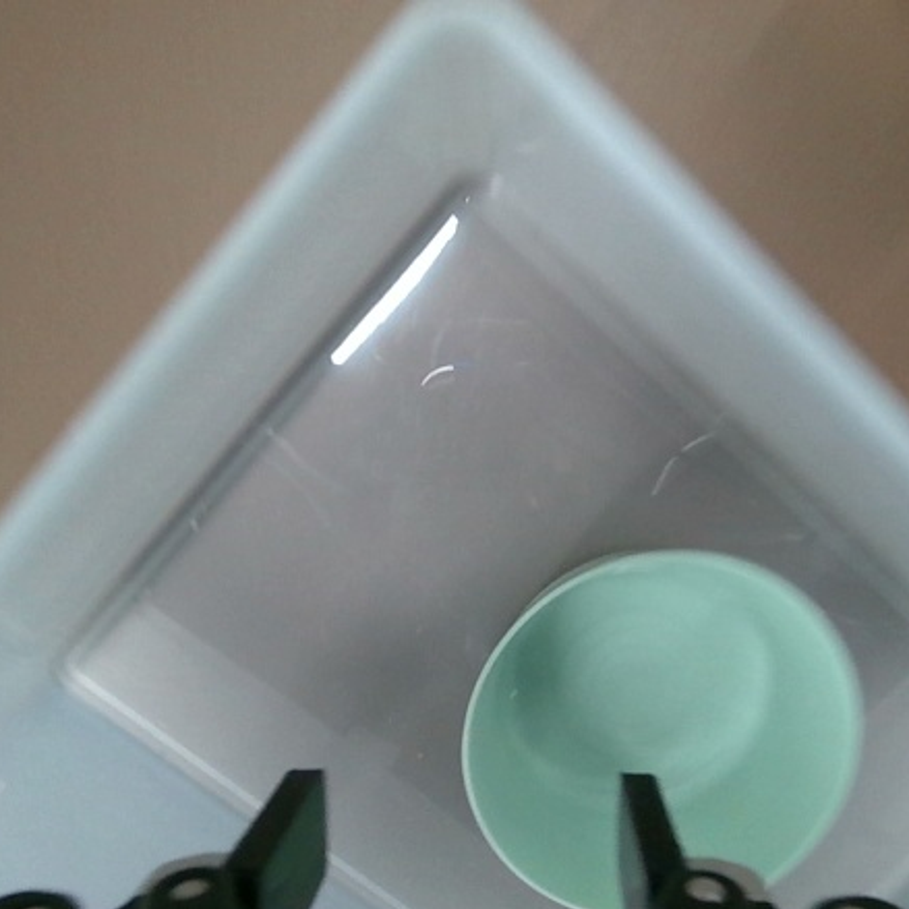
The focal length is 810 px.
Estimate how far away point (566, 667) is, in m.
0.27
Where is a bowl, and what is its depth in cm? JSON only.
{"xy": [671, 713], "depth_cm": 27.8}
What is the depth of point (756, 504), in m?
0.27
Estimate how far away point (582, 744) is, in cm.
27.9
